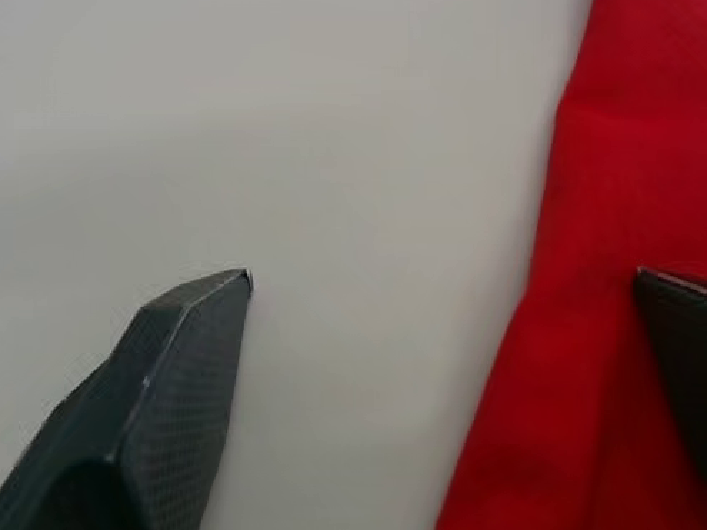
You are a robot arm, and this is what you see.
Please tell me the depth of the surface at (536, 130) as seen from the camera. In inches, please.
Close to 4.7in.

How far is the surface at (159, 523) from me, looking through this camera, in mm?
I'd say 64mm.

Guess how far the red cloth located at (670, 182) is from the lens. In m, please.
The depth is 0.101m.

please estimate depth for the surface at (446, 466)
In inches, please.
The camera is 3.5in from the surface at (446, 466).

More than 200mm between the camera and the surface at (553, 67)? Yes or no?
No

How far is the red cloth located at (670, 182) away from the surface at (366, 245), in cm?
About 5.8cm.

